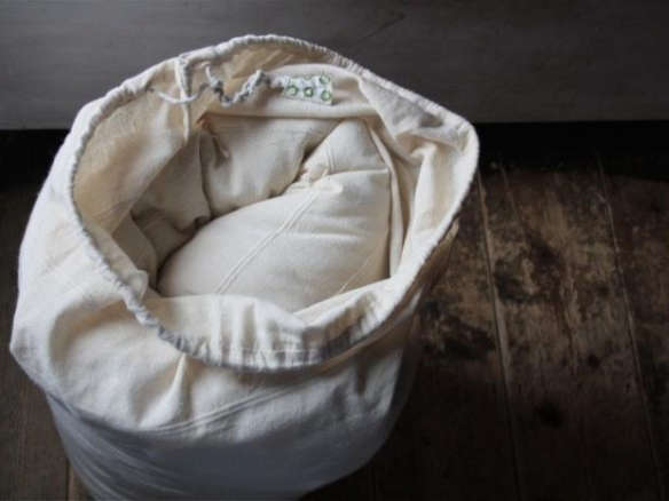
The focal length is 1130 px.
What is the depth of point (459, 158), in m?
1.260
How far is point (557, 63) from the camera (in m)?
1.561
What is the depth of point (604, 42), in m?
1.530
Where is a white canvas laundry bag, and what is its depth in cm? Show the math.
Position in the image: (237, 269)
Edges: (89, 488), (371, 73)
Size in the image = √((371 - 89)² + (488 - 73)²) = 502 px
Actual size ≈ 53.0 cm
Distance = focal length × actual size / size in the image = 1130 × 53.0 / 502 = 119.3 cm
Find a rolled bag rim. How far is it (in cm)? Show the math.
Position in the image: (330, 326)
Edges: (76, 144), (419, 295)
Size in the image = √((419 - 76)² + (295 - 144)²) = 375 px
Actual size ≈ 37.3 cm
Distance = focal length × actual size / size in the image = 1130 × 37.3 / 375 = 112.4 cm
